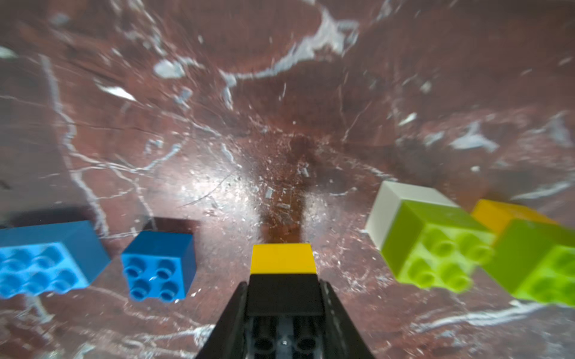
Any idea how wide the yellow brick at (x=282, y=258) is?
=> The width of the yellow brick at (x=282, y=258) is 1.6cm.
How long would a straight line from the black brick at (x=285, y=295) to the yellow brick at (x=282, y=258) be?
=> The black brick at (x=285, y=295) and the yellow brick at (x=282, y=258) sit about 2.0cm from each other.
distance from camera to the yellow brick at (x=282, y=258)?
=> The estimated depth of the yellow brick at (x=282, y=258) from the camera is 9.9cm.
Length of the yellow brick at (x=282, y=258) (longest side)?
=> The actual length of the yellow brick at (x=282, y=258) is close to 3.1cm.
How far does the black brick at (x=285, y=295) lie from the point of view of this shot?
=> The black brick at (x=285, y=295) lies at roughly 8.1cm from the camera.
